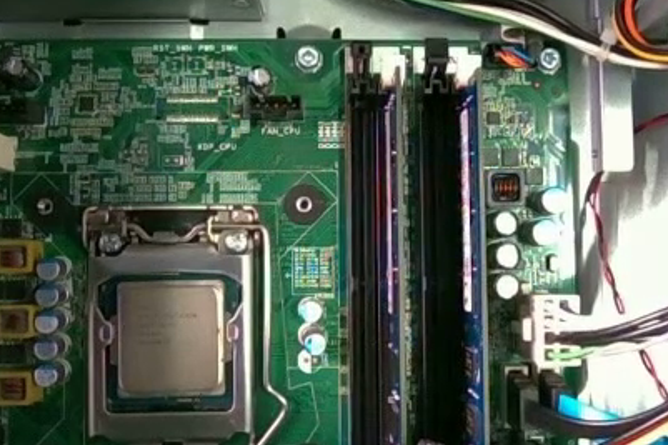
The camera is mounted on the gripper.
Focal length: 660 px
The width of the square metal processor at <170, 319> is 3.0cm.
In camera coordinates, the CPU socket at <177, 275> has a depth of 18.8cm.
From the square metal processor at <170, 319> to the CPU socket at <177, 275> it is 1.2cm.
